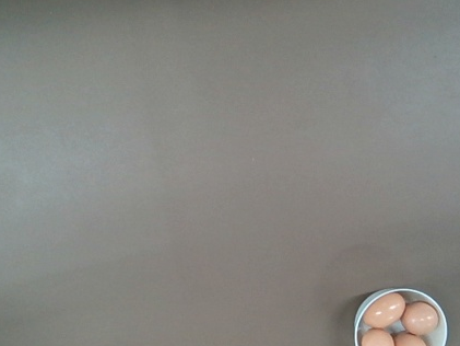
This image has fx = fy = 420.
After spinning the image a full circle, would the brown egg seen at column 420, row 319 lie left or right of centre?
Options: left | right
right
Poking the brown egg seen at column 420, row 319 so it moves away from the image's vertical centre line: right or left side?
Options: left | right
left
